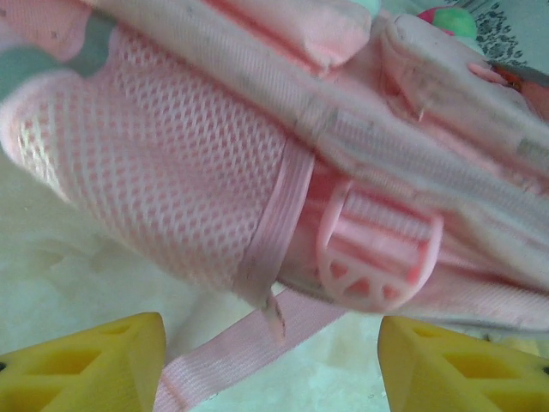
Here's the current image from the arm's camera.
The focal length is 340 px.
- Is the gripper lined up with the plastic buckle at (377, 253) to within 2 inches?
- yes
